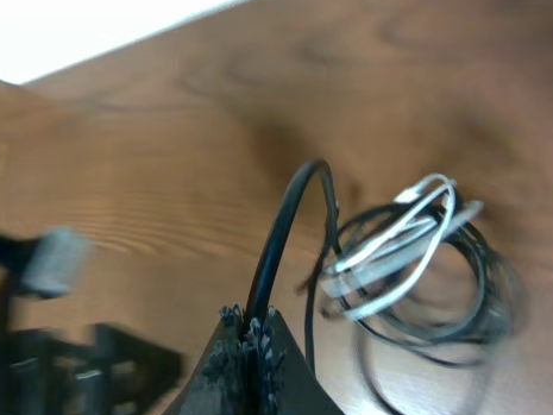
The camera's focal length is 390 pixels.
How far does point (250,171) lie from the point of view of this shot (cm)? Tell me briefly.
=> Around 46.9 centimetres.
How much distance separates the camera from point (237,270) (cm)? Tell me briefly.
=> Estimated at 45.6 centimetres.
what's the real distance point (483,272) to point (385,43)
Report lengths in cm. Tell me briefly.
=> My estimate is 24.4 centimetres.
